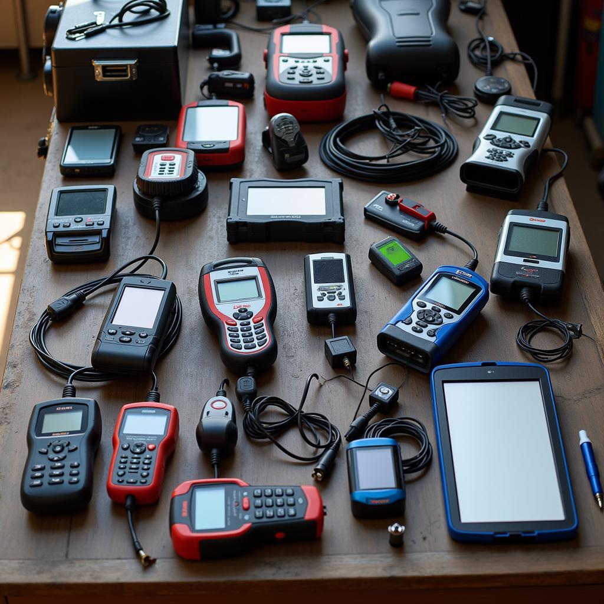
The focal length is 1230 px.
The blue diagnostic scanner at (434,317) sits 1.68 m from the camera.
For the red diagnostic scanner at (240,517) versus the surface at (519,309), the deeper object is the surface at (519,309).
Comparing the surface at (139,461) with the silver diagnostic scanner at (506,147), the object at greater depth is the silver diagnostic scanner at (506,147).
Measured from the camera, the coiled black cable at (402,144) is 2.05 m away.
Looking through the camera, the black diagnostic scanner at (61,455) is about 1.52 m away.
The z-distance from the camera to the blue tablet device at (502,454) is 1.53 m.
